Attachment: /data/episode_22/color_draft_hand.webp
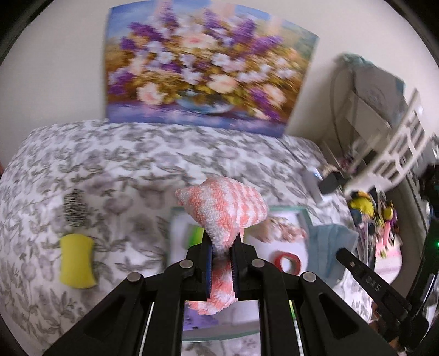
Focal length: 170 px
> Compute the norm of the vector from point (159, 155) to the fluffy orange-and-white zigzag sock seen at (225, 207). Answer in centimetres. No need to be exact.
around 33 centimetres
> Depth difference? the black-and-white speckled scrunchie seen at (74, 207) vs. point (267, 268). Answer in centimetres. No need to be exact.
around 18 centimetres
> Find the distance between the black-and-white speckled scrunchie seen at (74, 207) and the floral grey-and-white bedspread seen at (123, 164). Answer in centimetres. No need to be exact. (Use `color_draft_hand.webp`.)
around 15 centimetres
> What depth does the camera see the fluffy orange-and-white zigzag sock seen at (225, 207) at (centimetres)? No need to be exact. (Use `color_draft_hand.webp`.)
around 10 centimetres
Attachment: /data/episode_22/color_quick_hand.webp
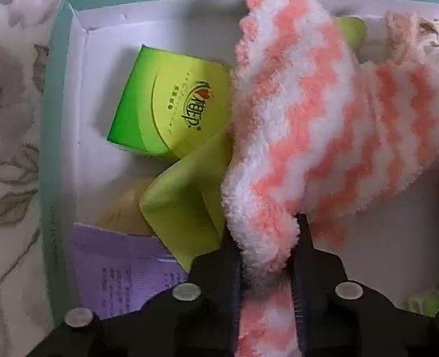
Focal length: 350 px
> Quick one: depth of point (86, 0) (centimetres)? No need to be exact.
around 15 centimetres
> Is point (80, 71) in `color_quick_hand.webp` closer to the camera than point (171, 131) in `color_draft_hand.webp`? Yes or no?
yes
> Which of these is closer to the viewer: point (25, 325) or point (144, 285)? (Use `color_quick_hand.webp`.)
point (144, 285)
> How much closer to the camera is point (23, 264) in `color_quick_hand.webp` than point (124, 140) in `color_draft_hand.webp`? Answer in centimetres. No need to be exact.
24 centimetres
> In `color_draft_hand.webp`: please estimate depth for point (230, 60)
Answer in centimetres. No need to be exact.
around 35 centimetres
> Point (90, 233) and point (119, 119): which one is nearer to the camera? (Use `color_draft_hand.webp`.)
point (90, 233)
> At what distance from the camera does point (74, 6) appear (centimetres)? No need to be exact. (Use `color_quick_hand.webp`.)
around 15 centimetres
